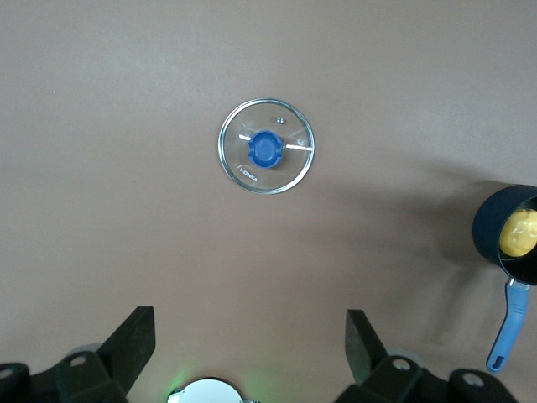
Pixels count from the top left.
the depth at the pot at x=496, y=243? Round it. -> The depth is 54 centimeters.
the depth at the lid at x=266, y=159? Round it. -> The depth is 54 centimeters.
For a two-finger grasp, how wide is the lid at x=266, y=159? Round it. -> 17 centimeters or so.
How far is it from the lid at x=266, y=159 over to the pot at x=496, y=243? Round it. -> About 41 centimeters apart.
